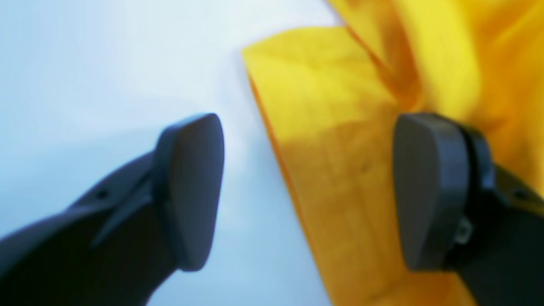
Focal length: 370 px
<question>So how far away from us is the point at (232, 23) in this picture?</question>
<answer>13 cm</answer>
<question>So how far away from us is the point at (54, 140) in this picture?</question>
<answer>15 cm</answer>
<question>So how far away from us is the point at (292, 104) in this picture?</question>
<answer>12 cm</answer>
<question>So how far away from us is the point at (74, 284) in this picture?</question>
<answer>7 cm</answer>
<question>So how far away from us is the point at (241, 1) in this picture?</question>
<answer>13 cm</answer>
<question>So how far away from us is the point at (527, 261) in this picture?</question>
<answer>6 cm</answer>
